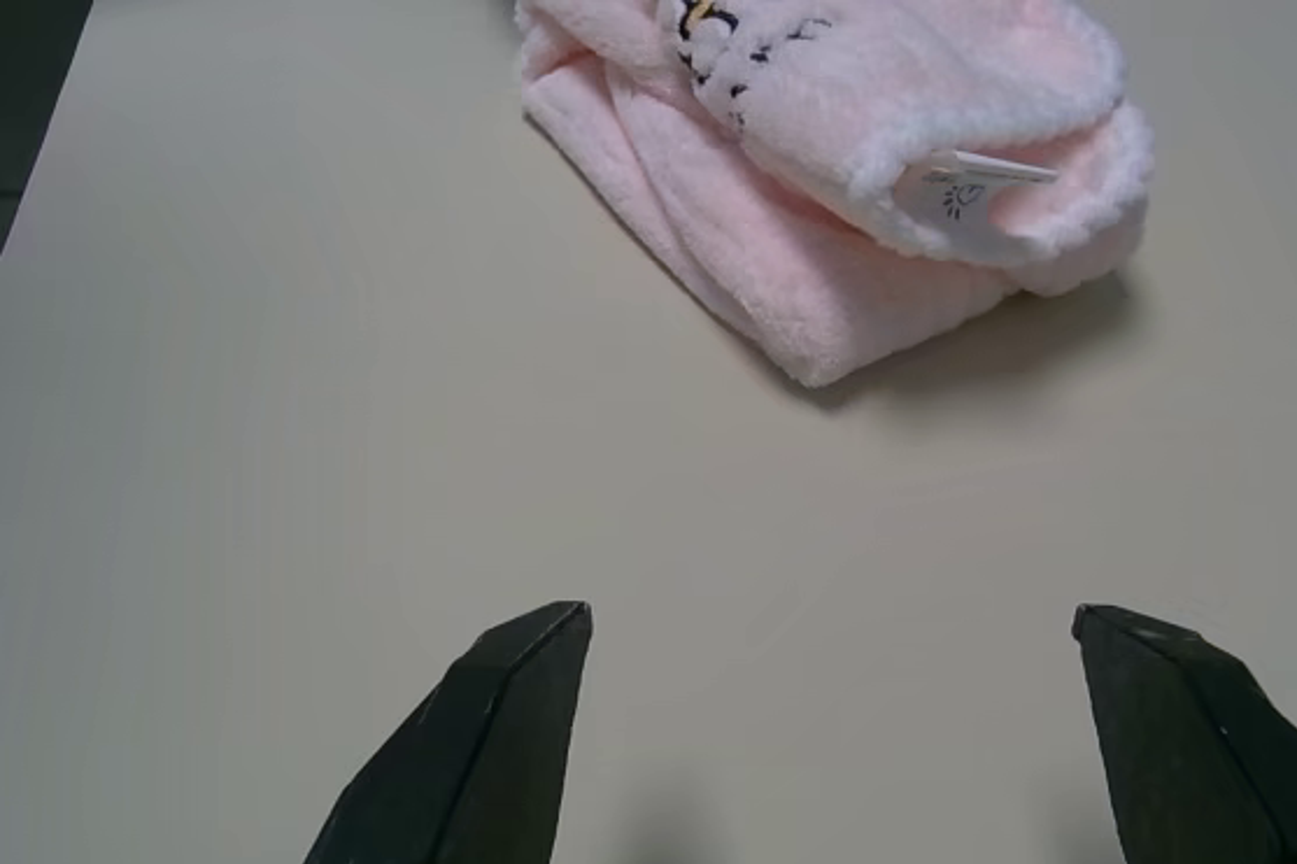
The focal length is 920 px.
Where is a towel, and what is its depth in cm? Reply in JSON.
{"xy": [762, 138], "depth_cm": 20.1}
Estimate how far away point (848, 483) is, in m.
0.203
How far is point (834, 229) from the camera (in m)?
0.211
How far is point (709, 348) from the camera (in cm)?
22.2
